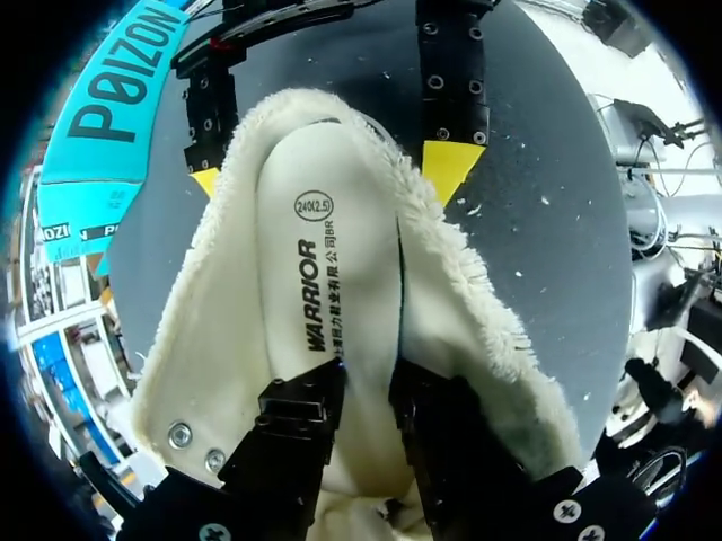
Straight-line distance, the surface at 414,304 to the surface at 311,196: 60 millimeters.
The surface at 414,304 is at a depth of 90 millimeters.
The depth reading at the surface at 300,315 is 107 millimeters.
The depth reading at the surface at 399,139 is 97 millimeters.
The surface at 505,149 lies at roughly 86 millimeters from the camera.
